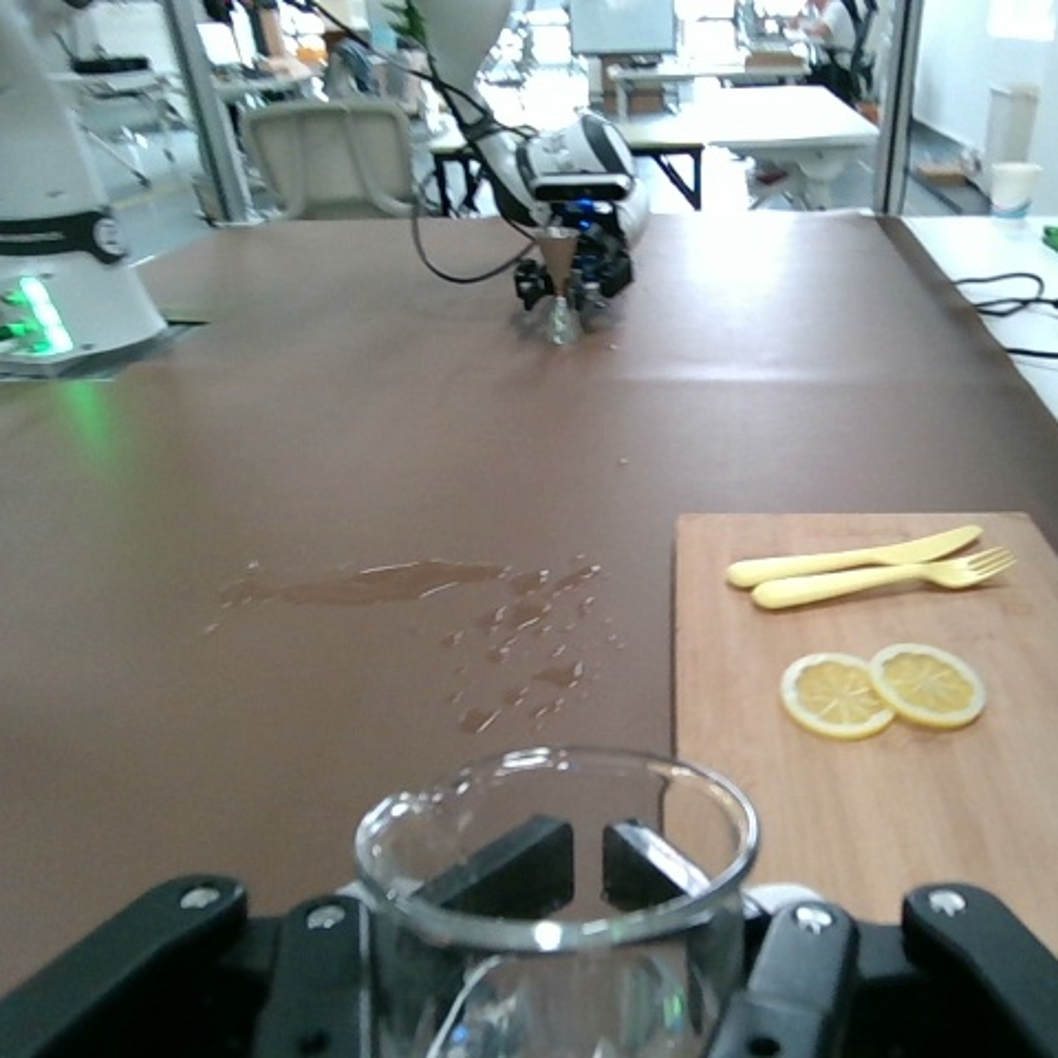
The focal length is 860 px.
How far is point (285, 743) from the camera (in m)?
0.435
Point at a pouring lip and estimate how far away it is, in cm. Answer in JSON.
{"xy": [430, 920], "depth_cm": 10.3}
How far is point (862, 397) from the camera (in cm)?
79.0
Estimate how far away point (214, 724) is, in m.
0.447
